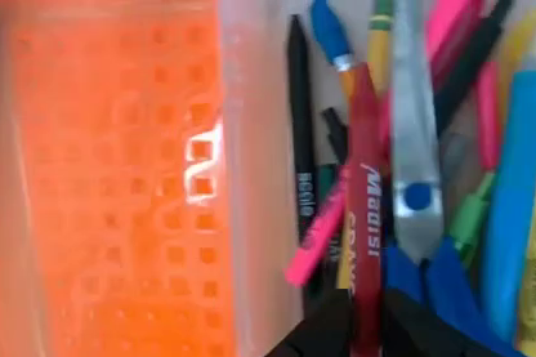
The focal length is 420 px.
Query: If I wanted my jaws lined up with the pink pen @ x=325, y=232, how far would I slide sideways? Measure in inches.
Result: It's 0.5 inches to the left.
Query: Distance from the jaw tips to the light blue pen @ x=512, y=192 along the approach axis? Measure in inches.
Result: It's 1.4 inches.
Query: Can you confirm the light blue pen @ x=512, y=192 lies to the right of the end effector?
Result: Yep.
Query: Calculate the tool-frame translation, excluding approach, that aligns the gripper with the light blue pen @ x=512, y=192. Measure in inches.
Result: Move 2.0 inches to the right and 0.9 inches up.
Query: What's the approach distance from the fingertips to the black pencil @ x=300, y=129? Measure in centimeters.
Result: Still 6.9 centimeters.
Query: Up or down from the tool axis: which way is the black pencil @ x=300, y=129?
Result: In the end effector's frame, the vertical direction toward the black pencil @ x=300, y=129 is up.
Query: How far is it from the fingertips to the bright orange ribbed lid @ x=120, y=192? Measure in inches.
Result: Close to 6.2 inches.
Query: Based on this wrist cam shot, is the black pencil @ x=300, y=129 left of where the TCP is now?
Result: Yep.
